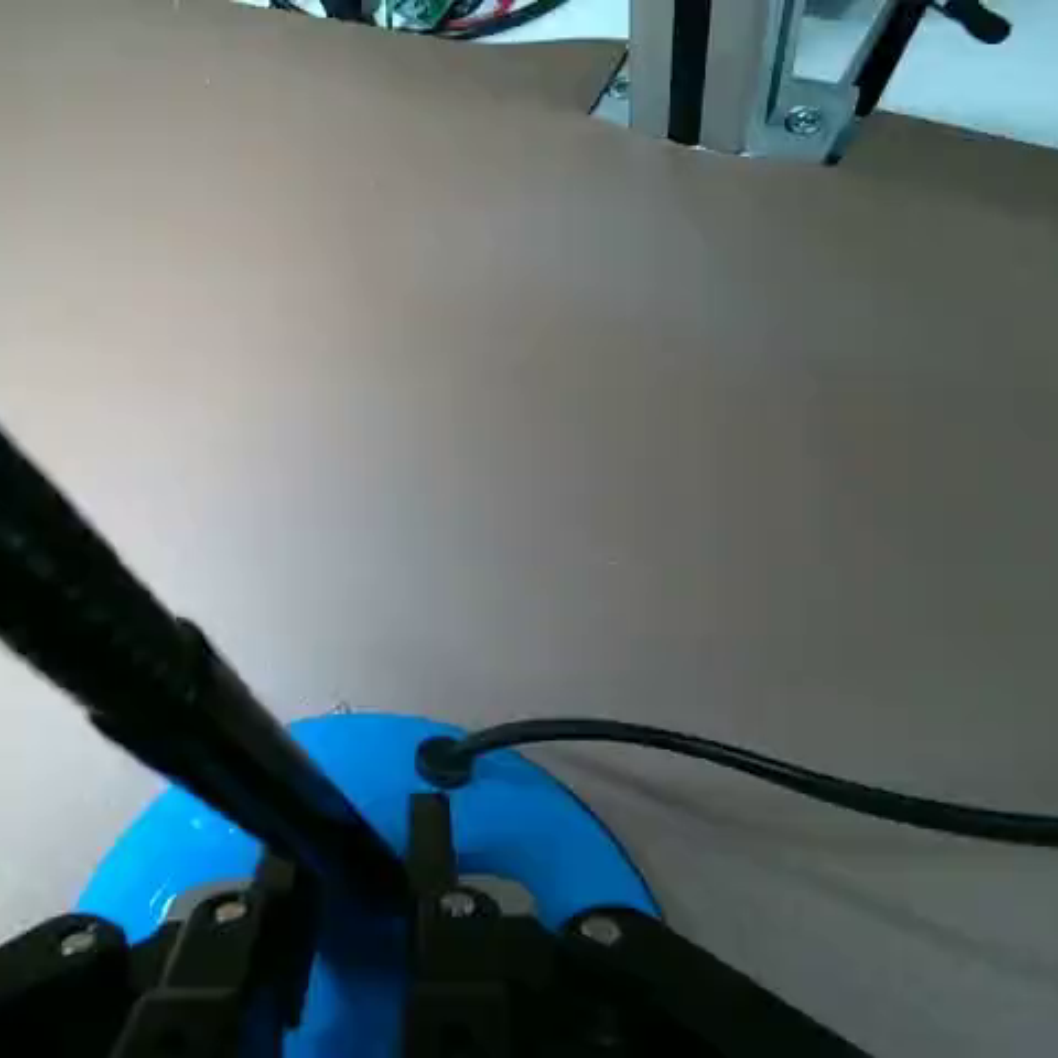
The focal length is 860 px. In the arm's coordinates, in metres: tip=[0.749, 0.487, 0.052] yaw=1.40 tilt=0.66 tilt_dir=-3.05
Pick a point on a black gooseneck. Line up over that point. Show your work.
Black gooseneck: at (206, 719)
Spot straight below the gripper: (370, 831)
Error right in the image ≈ 0.009 m, ignoring height (the point only appears left of the landing spot because of the viewpoint)
Error up in the image ≈ -0.008 m, ignoring height (the point only appears above the landing spot because of the viewpoint)
Image right, in the arm's axes = (cos(yaw), sin(yaw)) = (cos(1.40), sin(1.40)) = (0.170, 0.985)
Image up, in the arm's axes = (-sin(yaw), cos(yaw)) = (-0.985, 0.170)
Move = error right × image right + error up × image up = 0.009 × (0.170, 0.985) + (-0.008) × (-0.985, 0.170) = (0.009, 0.008) m
Target = tip + move = (0.749, 0.487) + (0.009, 0.008) = (0.758, 0.495) m
Distance to move = √(0.009² + 0.008²) = 0.012 m
Lined up before the move (within 0.02 m)? 0.012 < 0.02, so yes
